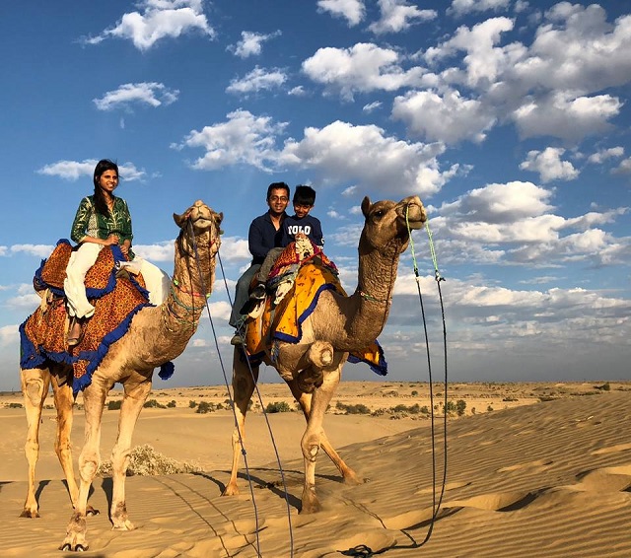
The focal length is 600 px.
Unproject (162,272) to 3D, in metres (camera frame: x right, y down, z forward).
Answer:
(-1.89, -0.08, 7.43)

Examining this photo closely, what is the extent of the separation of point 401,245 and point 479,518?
8.86 feet

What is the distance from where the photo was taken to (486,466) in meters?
8.52

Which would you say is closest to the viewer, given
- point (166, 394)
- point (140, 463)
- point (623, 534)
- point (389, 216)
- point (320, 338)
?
point (623, 534)

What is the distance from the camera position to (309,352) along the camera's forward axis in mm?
6371

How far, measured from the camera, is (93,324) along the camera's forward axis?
21.4ft

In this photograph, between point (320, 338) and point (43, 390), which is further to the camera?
point (43, 390)

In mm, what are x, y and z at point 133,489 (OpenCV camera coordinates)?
(-3272, 3786, 10852)

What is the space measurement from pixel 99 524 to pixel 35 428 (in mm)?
1897

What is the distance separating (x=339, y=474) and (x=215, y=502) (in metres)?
2.64

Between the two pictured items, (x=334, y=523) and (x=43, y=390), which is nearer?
(x=334, y=523)

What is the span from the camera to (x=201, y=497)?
922cm

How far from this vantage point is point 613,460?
7.14 metres

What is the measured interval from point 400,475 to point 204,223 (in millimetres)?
5871

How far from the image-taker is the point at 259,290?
7523mm

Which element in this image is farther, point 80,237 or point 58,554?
point 80,237

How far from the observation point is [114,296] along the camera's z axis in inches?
265

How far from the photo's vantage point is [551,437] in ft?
32.2

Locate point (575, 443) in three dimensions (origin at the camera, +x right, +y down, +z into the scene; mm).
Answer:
(3812, 2409, 8852)

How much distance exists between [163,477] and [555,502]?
851 cm

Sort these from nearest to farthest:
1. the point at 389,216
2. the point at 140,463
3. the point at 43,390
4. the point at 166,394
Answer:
the point at 389,216 → the point at 43,390 → the point at 140,463 → the point at 166,394

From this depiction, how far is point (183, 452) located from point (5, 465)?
218 inches

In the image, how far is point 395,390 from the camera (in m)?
66.2
